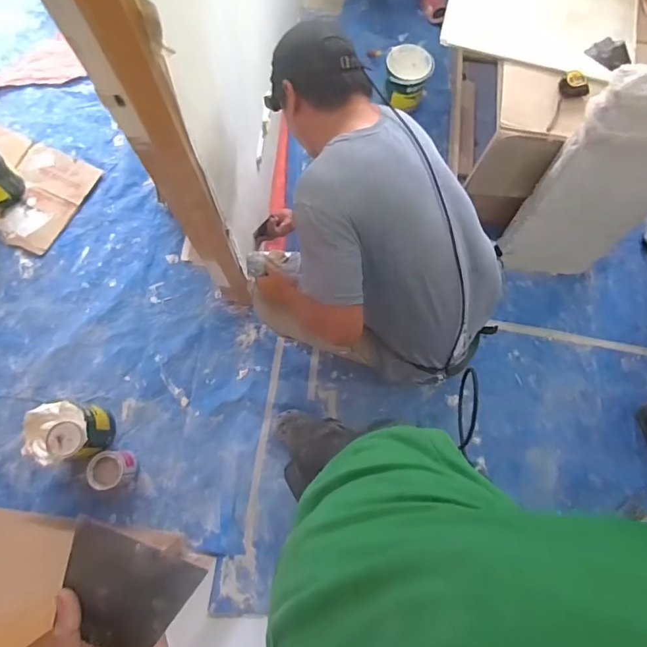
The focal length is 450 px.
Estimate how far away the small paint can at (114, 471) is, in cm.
139.6
